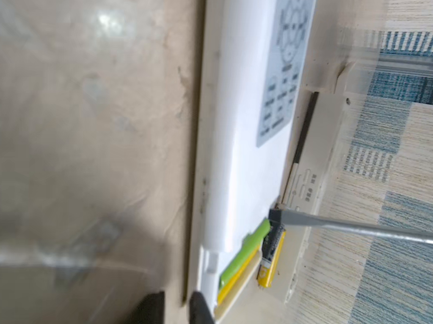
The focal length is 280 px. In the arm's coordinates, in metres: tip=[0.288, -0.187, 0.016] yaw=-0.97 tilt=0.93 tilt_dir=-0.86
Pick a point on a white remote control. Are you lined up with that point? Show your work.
White remote control: at (247, 86)
Spot straight below the gripper: (157, 300)
Error right in the image ≈ 0.016 m
Error up in the image ≈ 0.068 m
Image right, in the arm's axes = (cos(yaw), sin(yaw)) = (cos(-0.97), sin(-0.97)) = (0.565, -0.825)
Image up, in the arm's axes = (-sin(yaw), cos(yaw)) = (0.825, 0.565)
Move = error right × image right + error up × image up = 0.016 × (0.565, -0.825) + 0.068 × (0.825, 0.565) = (0.065, 0.025) m
Target = tip + move = (0.288, -0.187) + (0.065, 0.025) = (0.353, -0.162) m
Distance to move = √(0.065² + 0.025²) = 0.070 m
Lined up (within 0.02 m)? 0.070 ≥ 0.02, so no
